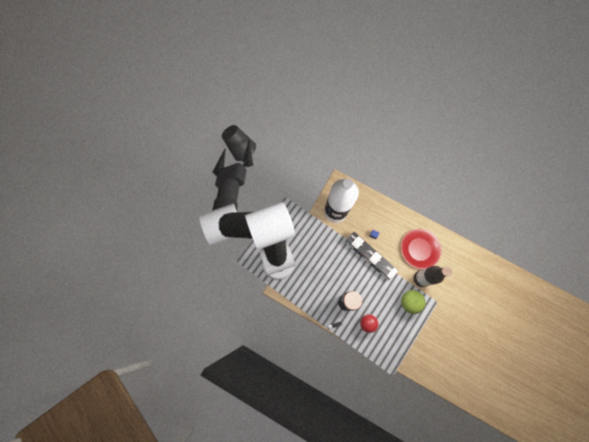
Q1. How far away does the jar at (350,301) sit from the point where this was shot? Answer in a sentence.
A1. It's roughly 1.23 m from the lens.

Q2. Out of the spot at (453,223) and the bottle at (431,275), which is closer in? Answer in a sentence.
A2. The bottle at (431,275) sits closer.

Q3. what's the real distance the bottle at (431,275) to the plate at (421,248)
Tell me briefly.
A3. Roughly 0.20 m.

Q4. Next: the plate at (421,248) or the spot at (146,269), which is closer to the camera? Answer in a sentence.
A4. The plate at (421,248) is closest.

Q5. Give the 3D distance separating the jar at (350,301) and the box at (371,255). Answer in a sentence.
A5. They're about 0.22 m apart.

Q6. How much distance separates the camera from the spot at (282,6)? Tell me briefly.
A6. Estimated at 2.46 m.

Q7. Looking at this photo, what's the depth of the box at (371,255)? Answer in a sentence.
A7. The camera is 1.37 m from the box at (371,255).

